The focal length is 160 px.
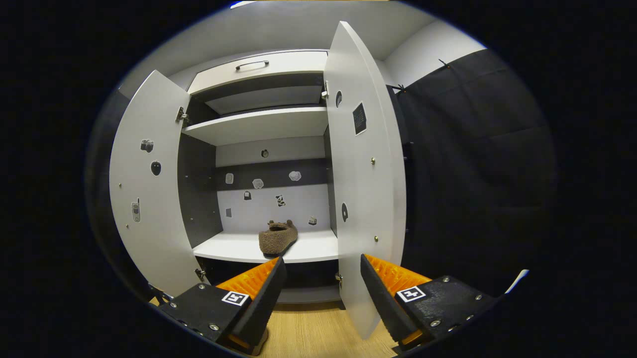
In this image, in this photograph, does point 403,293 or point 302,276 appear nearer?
point 403,293

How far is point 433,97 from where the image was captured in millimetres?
714

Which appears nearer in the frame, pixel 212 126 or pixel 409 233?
pixel 212 126

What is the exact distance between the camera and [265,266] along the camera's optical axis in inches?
4.75

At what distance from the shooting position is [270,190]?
0.688 meters

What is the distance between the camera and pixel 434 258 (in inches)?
28.36

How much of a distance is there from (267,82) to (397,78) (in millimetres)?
1978

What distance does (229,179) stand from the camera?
2.173 ft

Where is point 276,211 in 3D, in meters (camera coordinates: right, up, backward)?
(-0.191, -0.145, -0.692)

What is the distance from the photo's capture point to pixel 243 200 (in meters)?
0.672

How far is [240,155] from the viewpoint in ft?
2.196

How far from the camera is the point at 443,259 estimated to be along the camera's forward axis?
657 millimetres

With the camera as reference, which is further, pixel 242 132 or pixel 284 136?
pixel 284 136

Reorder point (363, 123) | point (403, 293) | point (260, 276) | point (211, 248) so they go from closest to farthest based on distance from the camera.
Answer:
point (403, 293) → point (260, 276) → point (363, 123) → point (211, 248)

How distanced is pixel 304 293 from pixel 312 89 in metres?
0.876

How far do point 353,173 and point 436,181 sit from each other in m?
0.861

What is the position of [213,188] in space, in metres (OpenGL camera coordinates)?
(-0.487, -0.031, -0.621)

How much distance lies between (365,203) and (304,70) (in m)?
0.489

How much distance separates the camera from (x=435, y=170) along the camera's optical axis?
0.797 meters

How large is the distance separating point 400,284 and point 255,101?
0.770 meters

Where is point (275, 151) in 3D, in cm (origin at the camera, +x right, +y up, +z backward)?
(-19.8, 16.1, -69.0)

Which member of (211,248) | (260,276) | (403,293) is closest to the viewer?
(403,293)

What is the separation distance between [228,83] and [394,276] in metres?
0.657
